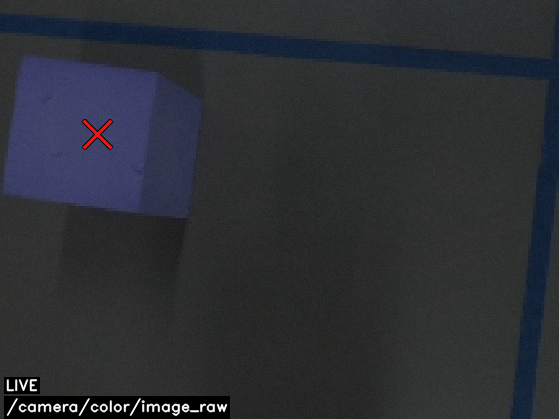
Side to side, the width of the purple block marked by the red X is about 3 in.
